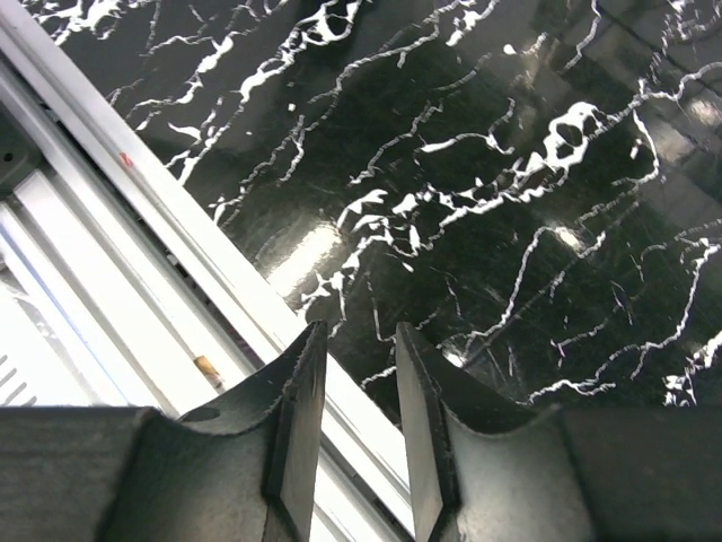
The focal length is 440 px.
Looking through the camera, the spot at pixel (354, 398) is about 23.8 centimeters away.
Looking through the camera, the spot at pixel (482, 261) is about 24.1 centimeters away.
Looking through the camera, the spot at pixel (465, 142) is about 25.2 centimeters away.
